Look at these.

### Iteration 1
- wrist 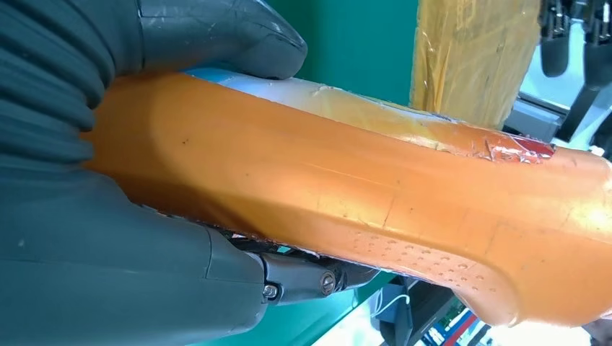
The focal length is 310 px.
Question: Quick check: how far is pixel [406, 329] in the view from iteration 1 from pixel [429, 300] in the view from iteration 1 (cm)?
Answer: distance from pixel [406, 329] in the view from iteration 1 to pixel [429, 300] in the view from iteration 1 is roughly 27.9 centimeters

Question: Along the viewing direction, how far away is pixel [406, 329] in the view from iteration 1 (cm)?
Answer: The z-distance from the camera to pixel [406, 329] in the view from iteration 1 is 83.6 centimeters.


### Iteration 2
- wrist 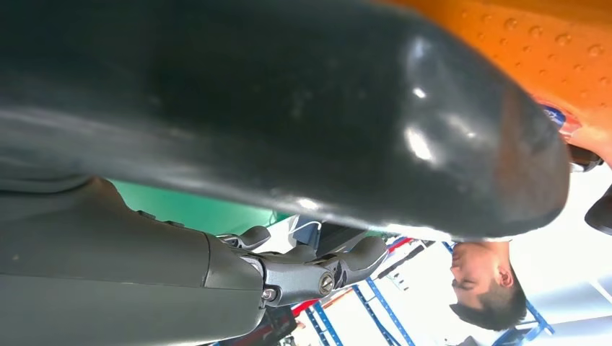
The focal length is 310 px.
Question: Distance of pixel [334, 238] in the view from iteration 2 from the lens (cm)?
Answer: Seen from the camera, pixel [334, 238] in the view from iteration 2 lies at a depth of 116.6 centimeters.

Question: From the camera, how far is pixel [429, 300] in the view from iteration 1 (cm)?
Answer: Seen from the camera, pixel [429, 300] in the view from iteration 1 lies at a depth of 106.8 centimeters.

